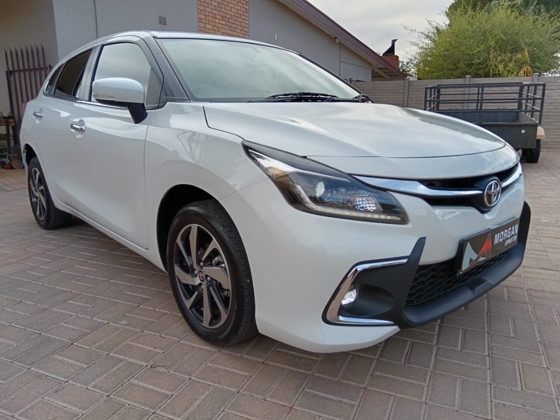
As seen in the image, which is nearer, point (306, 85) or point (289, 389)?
point (289, 389)

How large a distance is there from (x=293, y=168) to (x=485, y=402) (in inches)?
50.1

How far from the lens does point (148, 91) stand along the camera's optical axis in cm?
259

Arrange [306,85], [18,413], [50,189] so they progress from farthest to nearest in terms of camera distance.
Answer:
[50,189] → [306,85] → [18,413]

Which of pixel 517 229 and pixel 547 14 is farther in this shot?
pixel 547 14

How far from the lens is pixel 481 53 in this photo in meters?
15.0

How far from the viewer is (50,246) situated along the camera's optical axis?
3961 millimetres

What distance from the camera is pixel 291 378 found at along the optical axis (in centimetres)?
208

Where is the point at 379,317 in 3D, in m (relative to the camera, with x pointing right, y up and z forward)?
(0.40, -0.43, 1.82)

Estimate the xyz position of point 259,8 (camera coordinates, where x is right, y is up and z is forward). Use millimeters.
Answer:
(-530, 5186, 11555)

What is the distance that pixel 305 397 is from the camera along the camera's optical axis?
6.40ft

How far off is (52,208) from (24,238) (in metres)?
0.38

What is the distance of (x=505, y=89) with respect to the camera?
41.3ft

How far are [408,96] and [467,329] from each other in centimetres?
1274

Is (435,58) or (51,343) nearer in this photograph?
(51,343)

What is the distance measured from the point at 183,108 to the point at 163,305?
1245 mm

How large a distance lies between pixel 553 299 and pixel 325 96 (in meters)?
1.94

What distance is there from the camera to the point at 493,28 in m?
15.0

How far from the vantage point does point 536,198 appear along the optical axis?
19.1 feet

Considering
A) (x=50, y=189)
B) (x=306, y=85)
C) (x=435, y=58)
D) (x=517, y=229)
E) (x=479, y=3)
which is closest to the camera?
(x=517, y=229)

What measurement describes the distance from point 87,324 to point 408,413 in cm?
180

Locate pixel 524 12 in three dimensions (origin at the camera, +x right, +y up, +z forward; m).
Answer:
(10.41, 8.40, 19.19)

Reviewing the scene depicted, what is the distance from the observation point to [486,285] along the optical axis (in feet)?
7.14
